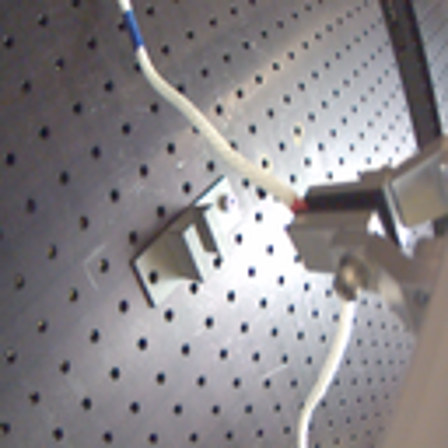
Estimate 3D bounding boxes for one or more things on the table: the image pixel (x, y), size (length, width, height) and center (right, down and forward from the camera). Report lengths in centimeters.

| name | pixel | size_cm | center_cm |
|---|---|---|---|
| metal bracket | [190, 246] | [8.6, 4.2, 2.9] | [-1.5, 1.3, 25.1] |

